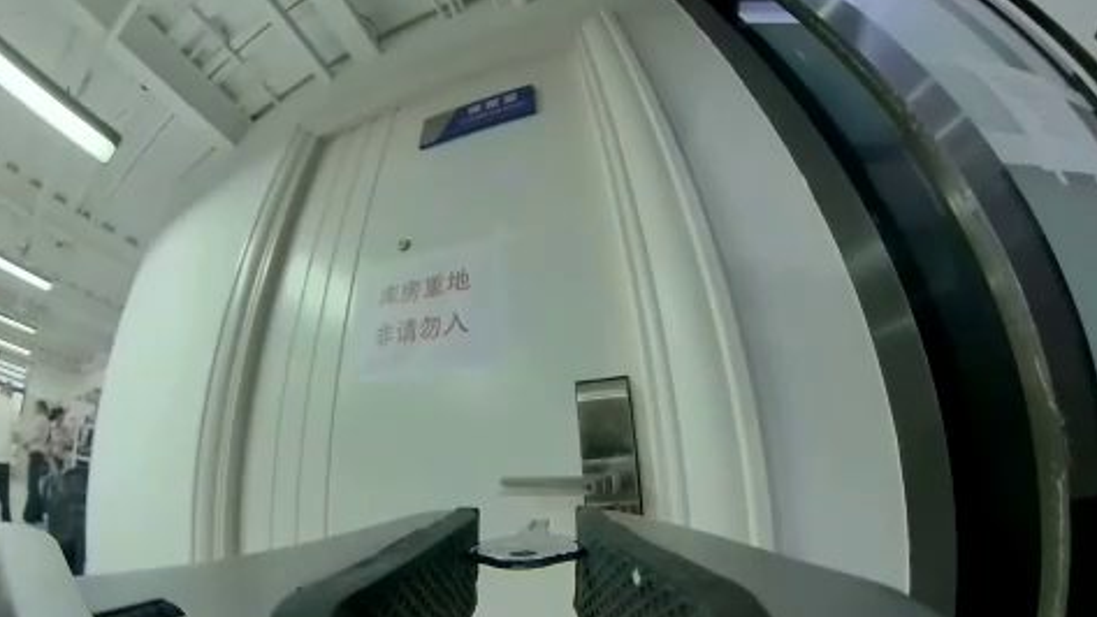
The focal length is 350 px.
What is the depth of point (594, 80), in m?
0.62
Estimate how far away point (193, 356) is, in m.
0.75
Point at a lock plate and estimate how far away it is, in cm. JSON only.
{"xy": [604, 427], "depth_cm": 42.3}
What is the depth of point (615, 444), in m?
0.41
